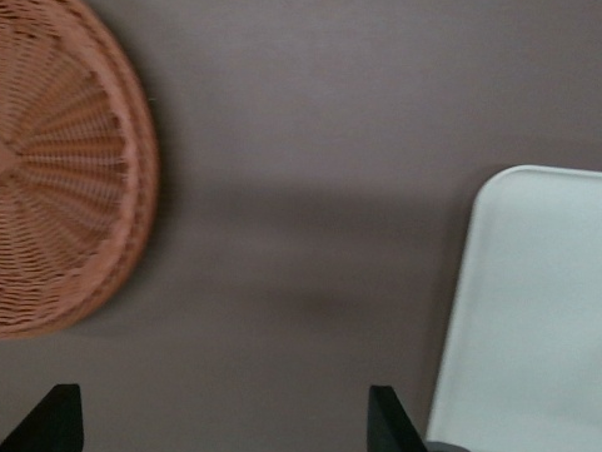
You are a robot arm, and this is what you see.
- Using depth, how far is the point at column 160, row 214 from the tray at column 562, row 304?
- It comes to 328 mm.
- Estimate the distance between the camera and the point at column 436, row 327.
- 406 mm from the camera.
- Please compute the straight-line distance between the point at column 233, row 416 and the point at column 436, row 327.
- About 199 mm apart.
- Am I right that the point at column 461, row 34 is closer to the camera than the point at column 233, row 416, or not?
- yes
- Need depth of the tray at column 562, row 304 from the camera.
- I'd estimate 390 mm.
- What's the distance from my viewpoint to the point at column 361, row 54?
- About 361 mm from the camera.
